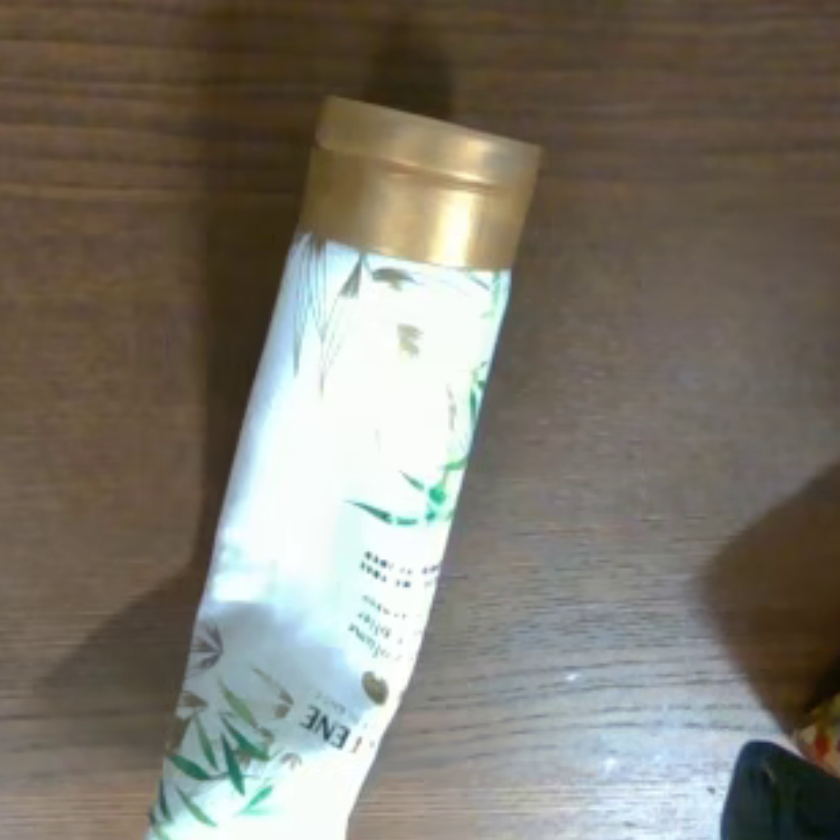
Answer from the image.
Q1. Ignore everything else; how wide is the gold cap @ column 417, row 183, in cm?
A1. Around 2.6 cm across.

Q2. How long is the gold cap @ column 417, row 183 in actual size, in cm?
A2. I'd guess 4.4 cm.

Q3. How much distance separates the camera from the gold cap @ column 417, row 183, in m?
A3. The camera is 0.169 m from the gold cap @ column 417, row 183.

